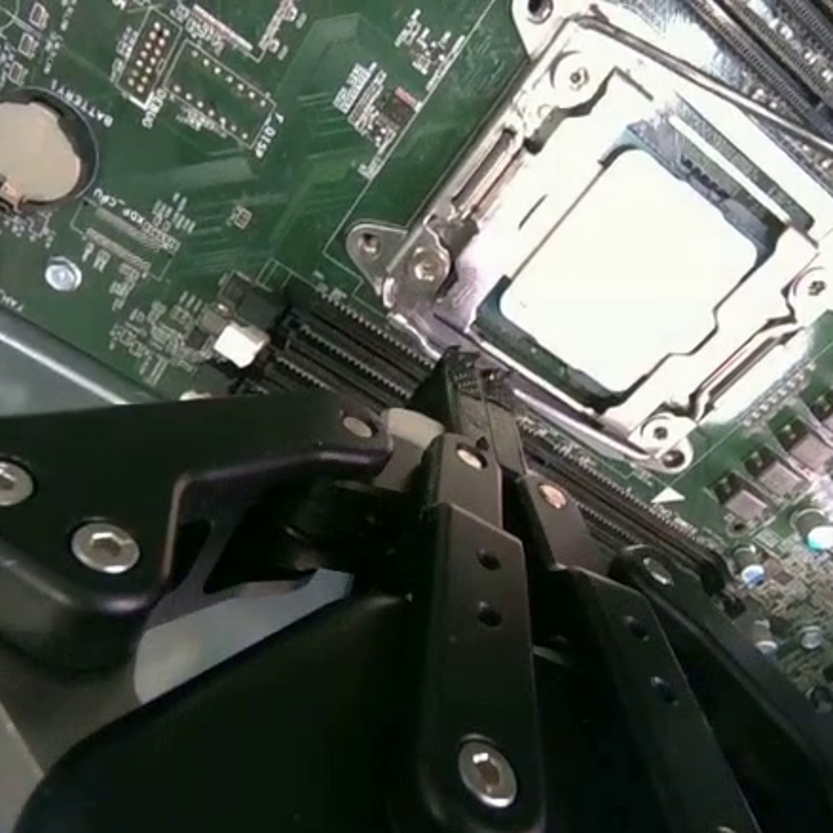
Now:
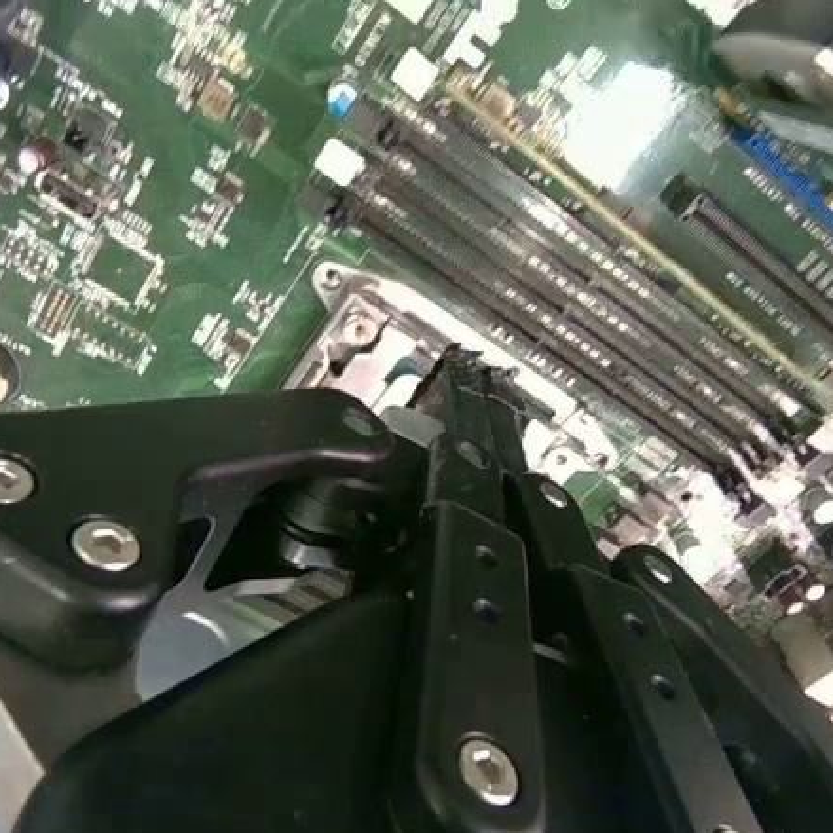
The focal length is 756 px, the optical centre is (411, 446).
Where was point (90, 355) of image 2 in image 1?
[192, 127]
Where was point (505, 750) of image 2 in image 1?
on the gripper
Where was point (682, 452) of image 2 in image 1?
out of view
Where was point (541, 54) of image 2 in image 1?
out of view
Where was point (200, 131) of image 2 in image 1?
out of view
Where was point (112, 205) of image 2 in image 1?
out of view
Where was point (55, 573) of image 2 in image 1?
on the gripper
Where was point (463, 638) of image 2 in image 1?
on the gripper
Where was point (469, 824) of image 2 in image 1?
on the gripper
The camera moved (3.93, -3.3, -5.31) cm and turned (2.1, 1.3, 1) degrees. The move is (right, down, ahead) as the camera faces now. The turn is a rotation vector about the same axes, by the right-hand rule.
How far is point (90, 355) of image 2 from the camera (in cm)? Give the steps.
Same point in image 1: (192, 127)
Lens distortion: small
Without the rotation = (192, 127) rotated by (-2.1, -1.3, -1) degrees = (171, 161)
Shift in y = 161 - 355 = -194 px
Pixels from centre = 161 - 446 = -285 px
Depth = (focal length · move down - pixels from centre · move ahead) / shift = (756 · (-3.3) - (-285) · (-5.31)) / (-194) = (-2494.8 - 1513.35) / (-194) = -4008.15 / (-194) = 20.7 cm
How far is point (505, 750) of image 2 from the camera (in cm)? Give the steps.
Same point in image 1: it moves with the camera, so can't triangulate
Estimated depth ≈ 6.6 cm
